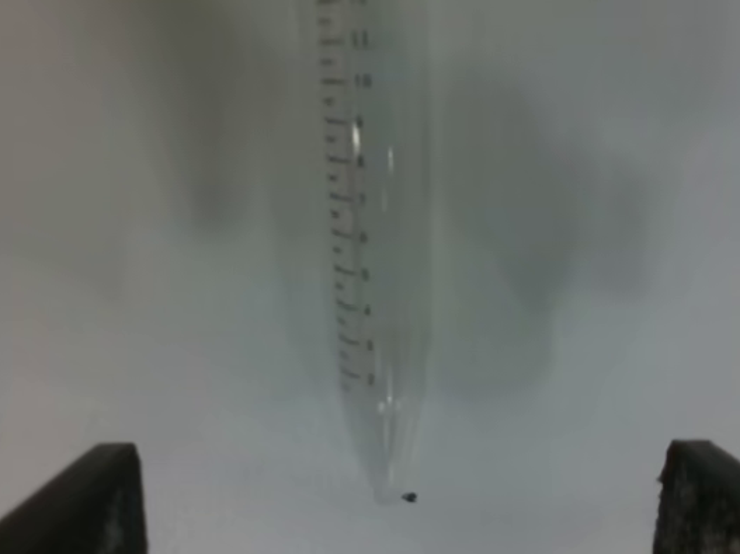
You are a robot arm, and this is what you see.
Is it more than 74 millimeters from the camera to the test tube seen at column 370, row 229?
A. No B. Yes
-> B.
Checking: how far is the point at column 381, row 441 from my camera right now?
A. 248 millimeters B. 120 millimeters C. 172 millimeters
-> C.
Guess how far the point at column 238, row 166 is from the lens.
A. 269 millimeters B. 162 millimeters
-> B.
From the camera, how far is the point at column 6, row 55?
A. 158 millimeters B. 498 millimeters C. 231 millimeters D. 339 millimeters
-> A.
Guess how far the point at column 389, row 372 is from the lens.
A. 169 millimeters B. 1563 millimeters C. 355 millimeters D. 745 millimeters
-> A.
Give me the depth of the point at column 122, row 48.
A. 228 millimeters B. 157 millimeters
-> B.
